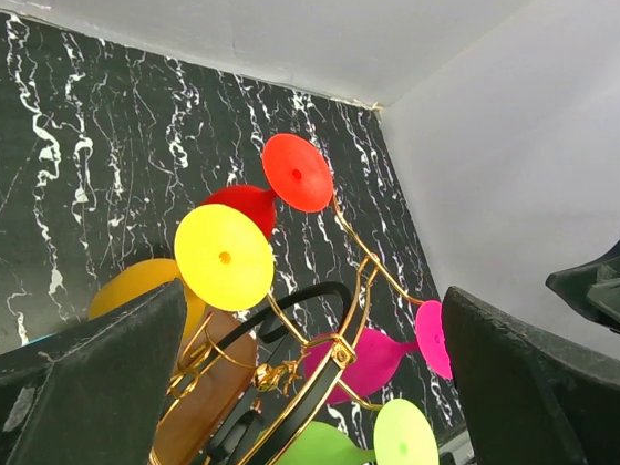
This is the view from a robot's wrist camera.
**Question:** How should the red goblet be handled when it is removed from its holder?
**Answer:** Grasp it gently and avoid snagging the wires.

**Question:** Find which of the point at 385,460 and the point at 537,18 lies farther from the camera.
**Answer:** The point at 537,18

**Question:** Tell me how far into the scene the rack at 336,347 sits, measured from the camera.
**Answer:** ~29.6 cm

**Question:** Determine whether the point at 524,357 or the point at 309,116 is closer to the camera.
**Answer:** The point at 524,357

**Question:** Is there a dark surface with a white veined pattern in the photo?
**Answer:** Yes, there is.

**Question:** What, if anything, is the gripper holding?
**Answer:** The gripper does not appear to be holding anything.

